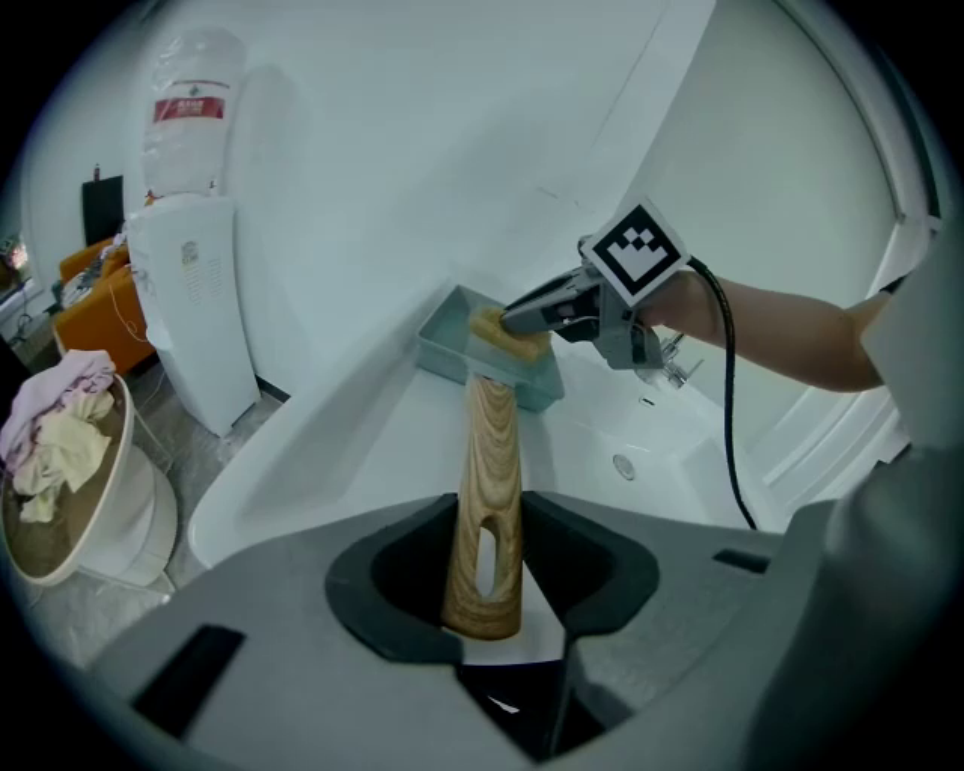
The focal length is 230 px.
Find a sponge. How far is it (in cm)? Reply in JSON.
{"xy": [530, 350], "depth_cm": 26.6}
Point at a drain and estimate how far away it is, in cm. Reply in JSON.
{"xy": [621, 461], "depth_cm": 45.8}
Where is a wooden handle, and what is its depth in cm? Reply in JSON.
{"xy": [490, 491], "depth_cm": 10.1}
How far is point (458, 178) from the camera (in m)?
0.35
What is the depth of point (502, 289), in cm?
46.5
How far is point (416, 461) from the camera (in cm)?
16.2
